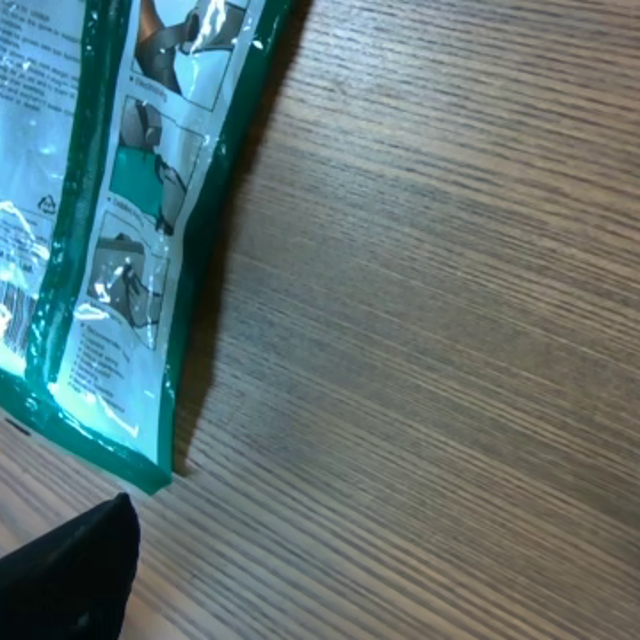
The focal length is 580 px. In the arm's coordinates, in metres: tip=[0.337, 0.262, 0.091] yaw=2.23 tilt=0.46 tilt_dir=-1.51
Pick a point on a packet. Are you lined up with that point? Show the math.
Packet: at (121, 79)
Spot straight below the gripper: (517, 376)
Error right in the image ≈ -0.151 m
Error up in the image ≈ 0.102 m
Image right, in the arm's axes = (cos(yaw), sin(yaw)) = (cos(2.23), sin(2.23)) = (-0.612, 0.790)
Image up, in the arm's axes = (-sin(yaw), cos(yaw)) = (-0.790, -0.612)
Move = error right × image right + error up × image up = -0.151 × (-0.612, 0.790) + 0.102 × (-0.790, -0.612) = (0.012, -0.182) m
Target = tip + move = (0.337, 0.262) + (0.012, -0.182) = (0.349, 0.080) m
Distance to move = √(0.012² + (-0.182)²) = 0.182 m
Lined up (within 0.02 m)? 0.182 ≥ 0.02, so no
